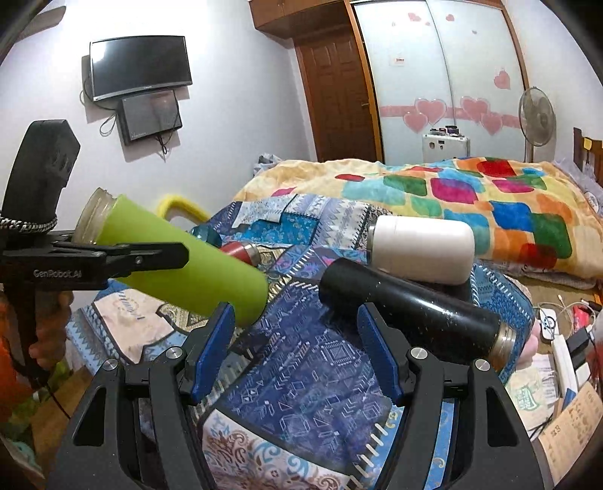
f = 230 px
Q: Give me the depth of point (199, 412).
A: 6.7 inches.
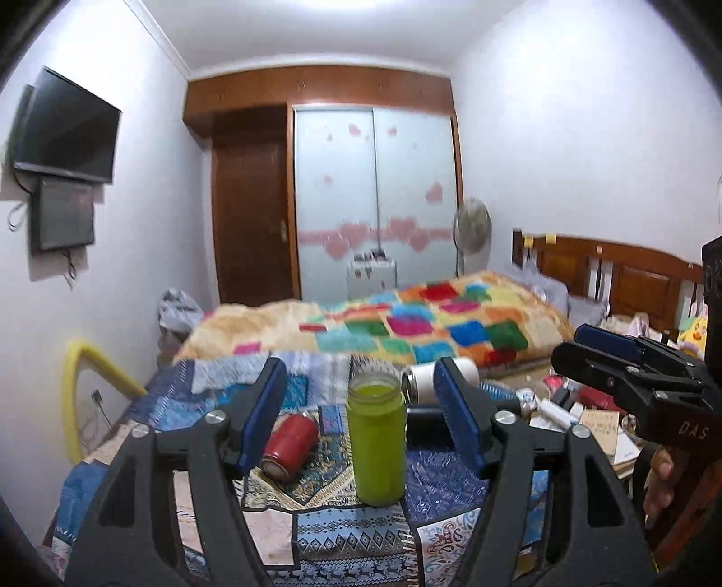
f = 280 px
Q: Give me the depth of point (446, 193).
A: 93.0 inches.
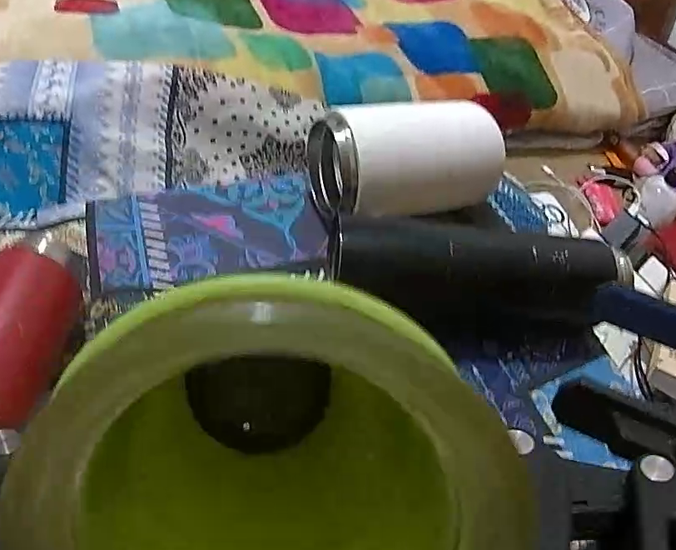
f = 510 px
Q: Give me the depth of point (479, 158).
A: 14.1 inches.
